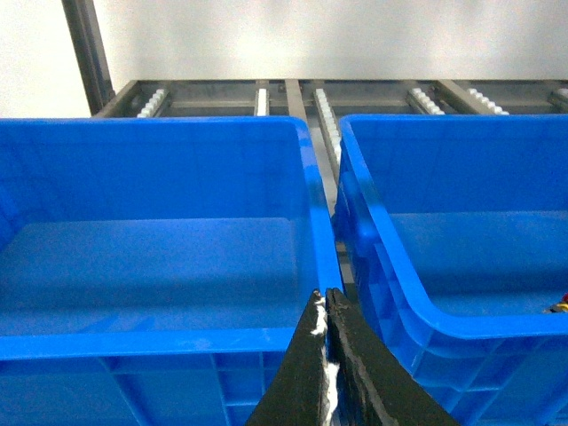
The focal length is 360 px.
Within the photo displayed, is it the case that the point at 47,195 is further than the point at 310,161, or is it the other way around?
the point at 47,195

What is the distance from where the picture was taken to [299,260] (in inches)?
17.16

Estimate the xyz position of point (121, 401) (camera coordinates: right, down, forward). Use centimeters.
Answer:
(-11.5, 11.9, 23.8)

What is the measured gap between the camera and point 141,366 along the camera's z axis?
0.21 m

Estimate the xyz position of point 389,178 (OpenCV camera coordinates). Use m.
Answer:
(0.134, -0.062, 0.513)

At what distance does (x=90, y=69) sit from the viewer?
846 millimetres

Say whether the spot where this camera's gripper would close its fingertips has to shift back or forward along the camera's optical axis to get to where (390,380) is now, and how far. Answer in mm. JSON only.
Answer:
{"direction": "back", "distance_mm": 32}

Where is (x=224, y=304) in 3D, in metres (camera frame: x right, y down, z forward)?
(-0.083, 0.099, 0.431)

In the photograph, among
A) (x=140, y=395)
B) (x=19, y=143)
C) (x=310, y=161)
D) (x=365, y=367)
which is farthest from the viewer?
(x=19, y=143)

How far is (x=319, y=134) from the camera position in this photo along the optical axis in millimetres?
947

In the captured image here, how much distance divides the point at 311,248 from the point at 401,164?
268 mm

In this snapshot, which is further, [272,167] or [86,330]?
[272,167]

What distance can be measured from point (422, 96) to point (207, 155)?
31.75 inches

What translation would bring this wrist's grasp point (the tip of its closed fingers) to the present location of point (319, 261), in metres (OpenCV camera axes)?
(0.009, 0.005, 0.158)

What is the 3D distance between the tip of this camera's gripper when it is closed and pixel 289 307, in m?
0.34

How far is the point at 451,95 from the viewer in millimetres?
1029

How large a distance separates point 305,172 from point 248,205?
188 millimetres

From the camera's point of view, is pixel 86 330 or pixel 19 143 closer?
pixel 86 330

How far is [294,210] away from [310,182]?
0.449ft

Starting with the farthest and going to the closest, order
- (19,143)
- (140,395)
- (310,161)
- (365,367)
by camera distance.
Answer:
(19,143) → (310,161) → (140,395) → (365,367)

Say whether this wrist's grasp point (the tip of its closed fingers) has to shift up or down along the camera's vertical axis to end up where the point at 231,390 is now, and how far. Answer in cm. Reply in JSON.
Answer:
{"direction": "down", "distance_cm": 8.9}

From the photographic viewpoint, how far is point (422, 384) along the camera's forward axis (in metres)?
0.26

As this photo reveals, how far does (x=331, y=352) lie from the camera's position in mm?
100

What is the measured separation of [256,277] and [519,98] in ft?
3.79

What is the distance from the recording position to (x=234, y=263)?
479mm

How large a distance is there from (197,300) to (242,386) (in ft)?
0.72

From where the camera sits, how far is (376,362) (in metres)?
0.07
